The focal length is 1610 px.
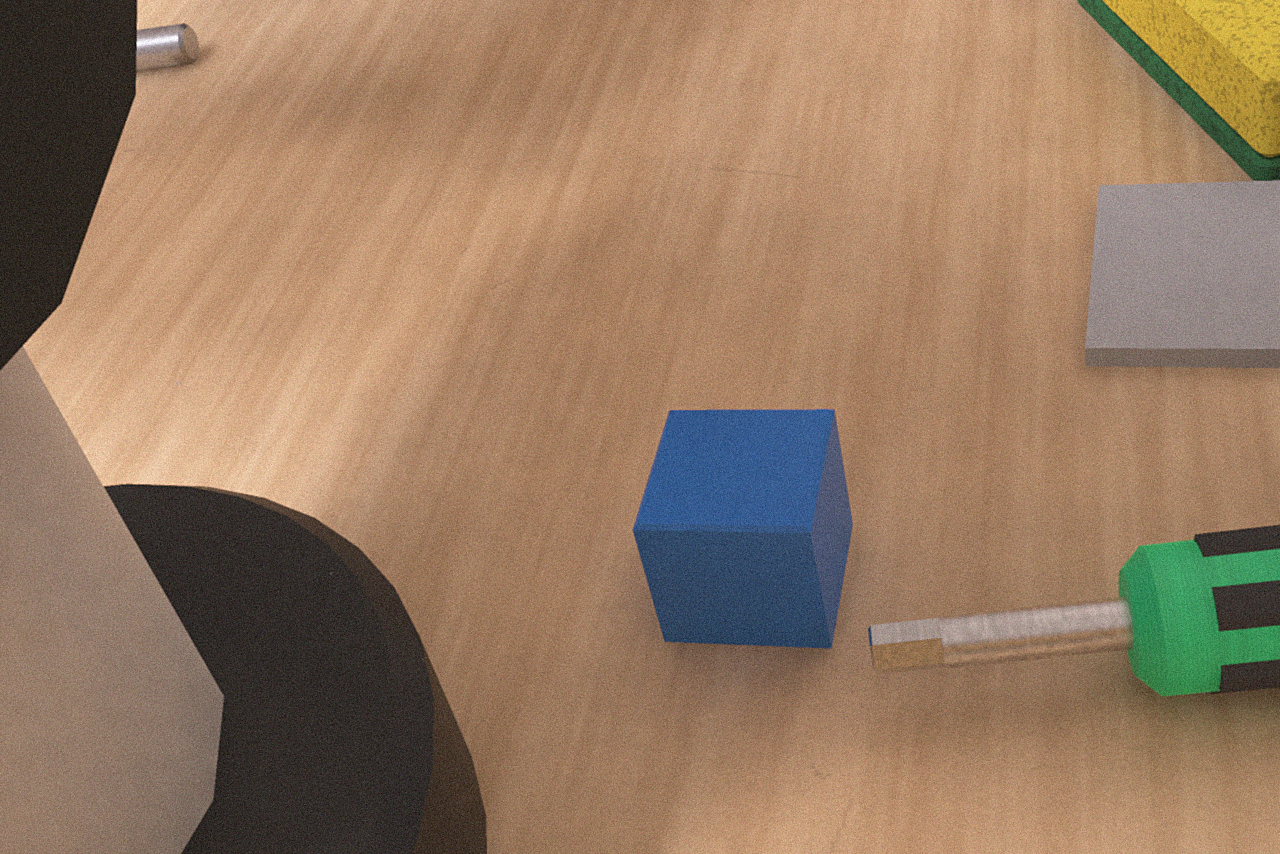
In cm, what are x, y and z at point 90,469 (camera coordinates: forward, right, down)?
(18.7, -6.4, 0.5)

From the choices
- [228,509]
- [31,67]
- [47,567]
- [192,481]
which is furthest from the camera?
[192,481]

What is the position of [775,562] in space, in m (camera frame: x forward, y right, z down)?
(0.234, 0.020, 0.020)

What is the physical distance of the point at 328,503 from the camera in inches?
11.62

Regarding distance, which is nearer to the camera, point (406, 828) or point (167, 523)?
point (406, 828)

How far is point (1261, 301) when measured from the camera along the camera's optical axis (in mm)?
279

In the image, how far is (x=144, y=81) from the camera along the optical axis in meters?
0.447

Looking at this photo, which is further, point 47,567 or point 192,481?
point 192,481

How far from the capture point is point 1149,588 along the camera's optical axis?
0.216 meters

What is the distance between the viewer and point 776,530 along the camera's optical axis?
230mm

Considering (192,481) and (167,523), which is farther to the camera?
(192,481)

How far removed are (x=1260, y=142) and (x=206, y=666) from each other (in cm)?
21.5

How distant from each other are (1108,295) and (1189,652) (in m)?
0.093

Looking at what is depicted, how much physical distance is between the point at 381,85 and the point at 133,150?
66mm

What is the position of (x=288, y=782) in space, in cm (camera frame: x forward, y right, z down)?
(20.1, -4.4, 4.4)

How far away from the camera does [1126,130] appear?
0.334m

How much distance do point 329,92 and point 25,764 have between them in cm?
27.8

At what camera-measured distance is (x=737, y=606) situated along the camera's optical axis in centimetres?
24.3

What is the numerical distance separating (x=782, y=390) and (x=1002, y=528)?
5.3 centimetres

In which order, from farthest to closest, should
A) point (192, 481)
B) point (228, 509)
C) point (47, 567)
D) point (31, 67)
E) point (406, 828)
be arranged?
point (192, 481) → point (228, 509) → point (406, 828) → point (47, 567) → point (31, 67)

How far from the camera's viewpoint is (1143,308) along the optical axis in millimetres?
284

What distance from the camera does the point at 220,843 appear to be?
0.644 ft

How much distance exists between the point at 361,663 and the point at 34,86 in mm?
96
